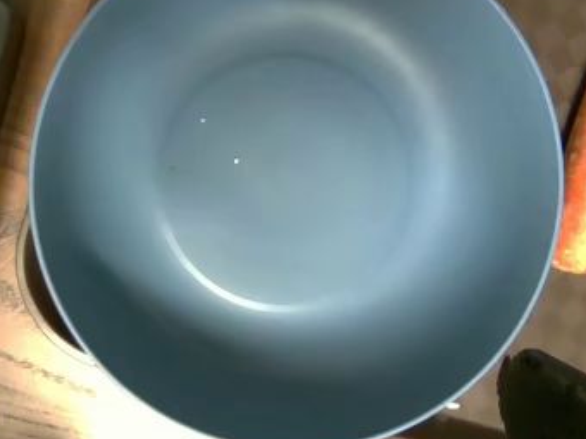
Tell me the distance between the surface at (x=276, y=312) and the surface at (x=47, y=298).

100 mm.

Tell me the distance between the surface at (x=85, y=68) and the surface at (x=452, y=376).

181 mm.

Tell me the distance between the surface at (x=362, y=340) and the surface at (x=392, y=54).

127 mm.

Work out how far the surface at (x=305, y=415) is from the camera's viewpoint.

230 mm.

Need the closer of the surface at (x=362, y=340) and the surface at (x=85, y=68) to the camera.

The surface at (x=85, y=68).

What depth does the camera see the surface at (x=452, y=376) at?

225 mm.

